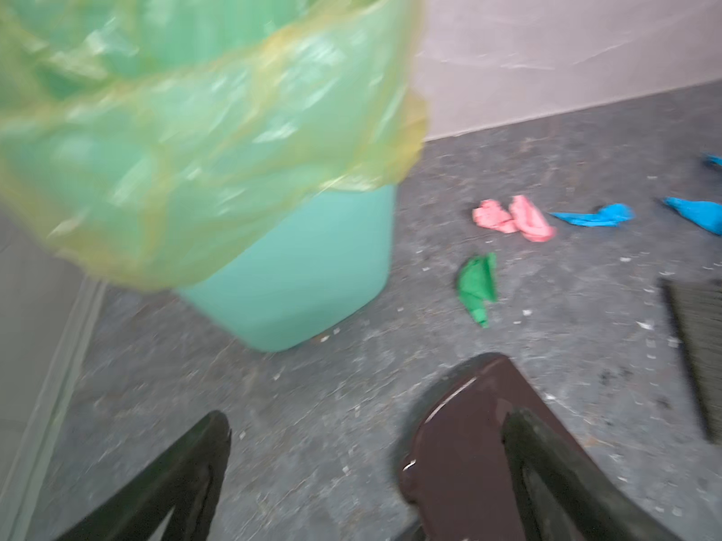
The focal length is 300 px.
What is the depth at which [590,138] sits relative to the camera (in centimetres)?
44.1

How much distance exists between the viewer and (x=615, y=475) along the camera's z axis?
0.797 feet

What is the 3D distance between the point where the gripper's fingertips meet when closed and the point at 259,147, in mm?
99

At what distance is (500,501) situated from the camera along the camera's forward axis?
0.244 m

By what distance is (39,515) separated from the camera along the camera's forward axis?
275mm

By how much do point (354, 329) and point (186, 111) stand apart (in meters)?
0.261

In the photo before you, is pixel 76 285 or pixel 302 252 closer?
pixel 302 252

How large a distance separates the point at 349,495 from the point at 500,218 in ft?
1.043

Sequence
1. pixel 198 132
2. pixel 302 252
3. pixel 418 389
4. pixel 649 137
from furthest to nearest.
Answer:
pixel 649 137, pixel 418 389, pixel 302 252, pixel 198 132

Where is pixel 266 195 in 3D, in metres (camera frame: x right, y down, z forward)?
(-0.043, -0.032, 0.138)

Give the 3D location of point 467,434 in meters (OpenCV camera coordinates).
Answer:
(0.093, 0.133, 0.269)

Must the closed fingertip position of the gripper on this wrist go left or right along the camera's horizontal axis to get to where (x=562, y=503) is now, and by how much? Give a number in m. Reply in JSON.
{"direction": "right", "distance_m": 0.043}

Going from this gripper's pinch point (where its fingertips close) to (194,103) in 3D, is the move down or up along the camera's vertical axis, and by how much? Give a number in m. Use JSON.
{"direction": "up", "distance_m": 0.097}

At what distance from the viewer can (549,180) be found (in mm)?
407

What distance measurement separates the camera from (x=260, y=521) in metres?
0.256

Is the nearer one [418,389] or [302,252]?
[302,252]

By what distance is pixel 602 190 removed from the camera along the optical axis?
0.389m

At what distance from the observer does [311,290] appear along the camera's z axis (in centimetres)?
24.9

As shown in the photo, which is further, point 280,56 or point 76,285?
point 76,285

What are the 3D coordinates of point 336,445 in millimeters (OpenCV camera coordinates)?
(-22, 145, 276)

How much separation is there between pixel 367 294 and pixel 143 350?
25.4 centimetres

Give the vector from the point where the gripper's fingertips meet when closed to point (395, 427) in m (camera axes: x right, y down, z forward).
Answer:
(0.031, 0.085, 0.182)

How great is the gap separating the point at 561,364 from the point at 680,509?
11.4 centimetres

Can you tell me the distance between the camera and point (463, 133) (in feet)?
1.560

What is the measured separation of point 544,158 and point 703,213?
0.600 ft

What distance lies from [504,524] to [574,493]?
0.232 meters

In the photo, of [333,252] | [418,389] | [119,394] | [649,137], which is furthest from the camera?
[649,137]
